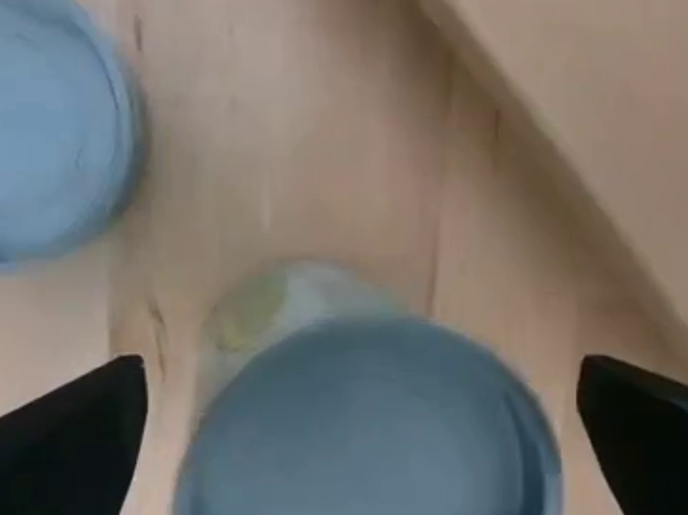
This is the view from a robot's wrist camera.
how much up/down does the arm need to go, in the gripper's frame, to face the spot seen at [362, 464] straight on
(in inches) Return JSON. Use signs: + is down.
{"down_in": 0.4}
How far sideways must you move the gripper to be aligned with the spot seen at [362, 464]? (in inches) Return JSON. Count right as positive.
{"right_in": -0.1}
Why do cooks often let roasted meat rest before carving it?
Resting helps the meat hold on to its juices when it is cut.
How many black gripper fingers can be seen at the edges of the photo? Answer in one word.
Two
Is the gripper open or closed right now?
It is open.
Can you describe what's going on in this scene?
The camera looks down at a pale wooden surface with two round blue objects on or above it, one at the upper left and one at the bottom centre. The lower one sits between two dark gripper fingers and partly covers something pale with a yellowish-green patch. A light wooden edge or board runs diagonally across the upper right, and the picture is rather blurry.
